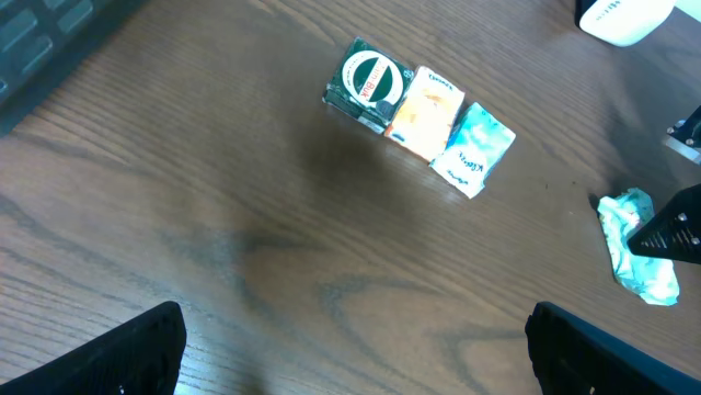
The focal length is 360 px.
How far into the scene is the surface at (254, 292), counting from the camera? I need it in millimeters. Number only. 263
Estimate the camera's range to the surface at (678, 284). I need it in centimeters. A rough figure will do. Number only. 40
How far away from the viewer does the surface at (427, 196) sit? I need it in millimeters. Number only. 326
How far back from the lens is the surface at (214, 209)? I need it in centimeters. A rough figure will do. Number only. 27
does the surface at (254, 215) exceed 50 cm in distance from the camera no
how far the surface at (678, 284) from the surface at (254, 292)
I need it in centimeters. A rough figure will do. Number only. 46
